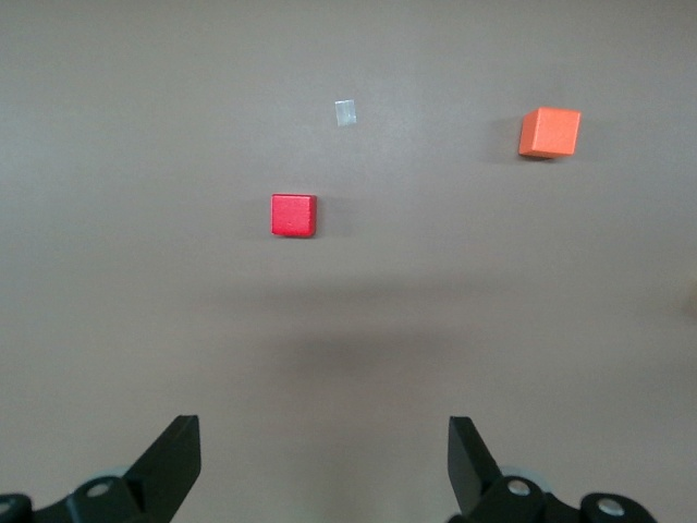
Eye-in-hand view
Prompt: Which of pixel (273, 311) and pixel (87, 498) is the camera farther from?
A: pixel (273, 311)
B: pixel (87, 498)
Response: A

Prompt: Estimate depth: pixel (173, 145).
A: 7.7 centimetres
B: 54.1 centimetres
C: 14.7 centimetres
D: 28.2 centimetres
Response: B

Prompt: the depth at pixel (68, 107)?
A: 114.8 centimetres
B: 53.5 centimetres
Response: B

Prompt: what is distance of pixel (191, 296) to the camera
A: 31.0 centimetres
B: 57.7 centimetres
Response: B

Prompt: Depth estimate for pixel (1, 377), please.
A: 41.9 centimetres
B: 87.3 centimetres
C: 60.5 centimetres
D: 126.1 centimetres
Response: C

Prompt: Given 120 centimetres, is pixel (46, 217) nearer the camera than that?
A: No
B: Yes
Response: B

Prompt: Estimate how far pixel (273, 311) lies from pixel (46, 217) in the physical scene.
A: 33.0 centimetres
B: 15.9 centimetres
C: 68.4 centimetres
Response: A

